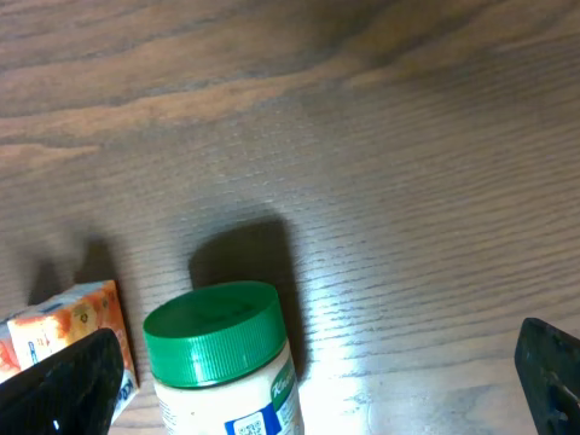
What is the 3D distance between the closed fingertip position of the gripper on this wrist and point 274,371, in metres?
0.084

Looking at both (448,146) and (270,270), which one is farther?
(270,270)

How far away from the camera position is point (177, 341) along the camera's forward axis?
0.530 ft

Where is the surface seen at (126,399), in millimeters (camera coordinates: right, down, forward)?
(-95, 106, 234)

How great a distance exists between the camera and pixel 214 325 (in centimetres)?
16.6

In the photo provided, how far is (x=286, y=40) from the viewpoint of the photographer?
19.9 centimetres

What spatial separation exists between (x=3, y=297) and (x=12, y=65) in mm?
137

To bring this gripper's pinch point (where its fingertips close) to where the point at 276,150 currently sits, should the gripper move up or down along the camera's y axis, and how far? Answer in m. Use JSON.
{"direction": "up", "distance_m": 0.070}

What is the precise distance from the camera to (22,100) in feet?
0.730

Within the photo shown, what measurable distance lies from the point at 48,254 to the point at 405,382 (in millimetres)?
223

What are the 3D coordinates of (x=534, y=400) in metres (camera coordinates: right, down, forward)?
(0.056, 0.042, 0.085)

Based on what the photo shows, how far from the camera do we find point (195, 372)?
16.1 centimetres

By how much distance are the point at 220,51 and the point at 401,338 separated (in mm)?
185

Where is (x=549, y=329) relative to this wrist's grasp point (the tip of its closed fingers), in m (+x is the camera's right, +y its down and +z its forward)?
(0.051, -0.010, -0.013)

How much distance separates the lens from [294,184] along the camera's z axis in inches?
8.35

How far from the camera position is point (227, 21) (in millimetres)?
201

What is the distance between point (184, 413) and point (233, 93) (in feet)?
0.503

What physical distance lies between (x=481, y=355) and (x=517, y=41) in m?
0.168

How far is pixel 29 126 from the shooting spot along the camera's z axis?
0.737ft

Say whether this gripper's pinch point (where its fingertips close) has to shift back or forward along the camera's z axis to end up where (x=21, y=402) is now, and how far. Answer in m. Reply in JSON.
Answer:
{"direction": "back", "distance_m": 0.028}

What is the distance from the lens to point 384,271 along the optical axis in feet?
0.704

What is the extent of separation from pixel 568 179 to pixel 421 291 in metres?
0.096

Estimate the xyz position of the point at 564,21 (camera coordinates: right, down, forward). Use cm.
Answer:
(13.3, -9.5, 18.1)

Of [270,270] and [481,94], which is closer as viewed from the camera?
[481,94]

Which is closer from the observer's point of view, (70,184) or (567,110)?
(567,110)
